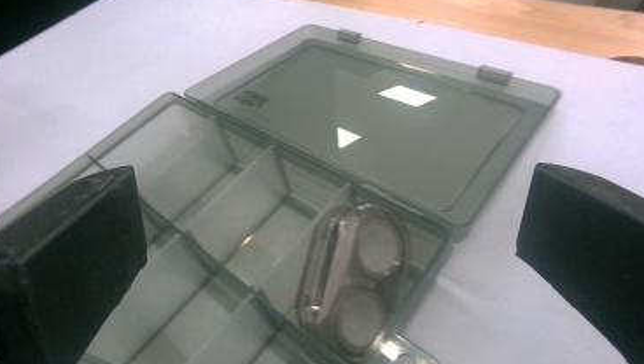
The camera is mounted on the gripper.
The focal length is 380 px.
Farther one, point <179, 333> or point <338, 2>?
point <338, 2>
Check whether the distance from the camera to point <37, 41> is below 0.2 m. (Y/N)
N
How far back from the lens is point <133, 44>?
about 0.381 m
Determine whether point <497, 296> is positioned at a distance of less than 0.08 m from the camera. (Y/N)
N
